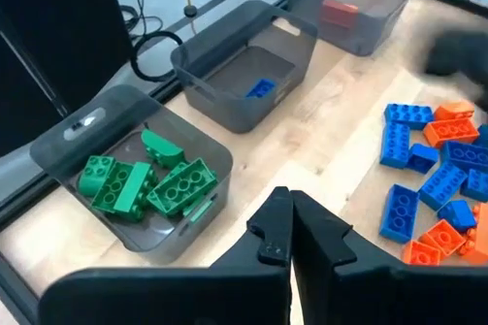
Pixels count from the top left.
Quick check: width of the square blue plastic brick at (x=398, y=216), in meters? About 0.036 m
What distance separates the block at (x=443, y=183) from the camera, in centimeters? About 39.4 cm
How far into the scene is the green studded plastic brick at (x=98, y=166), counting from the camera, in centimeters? About 39.5 cm
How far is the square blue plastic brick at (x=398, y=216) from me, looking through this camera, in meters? About 0.368 m
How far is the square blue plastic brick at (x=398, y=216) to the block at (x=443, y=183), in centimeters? About 8.3 cm
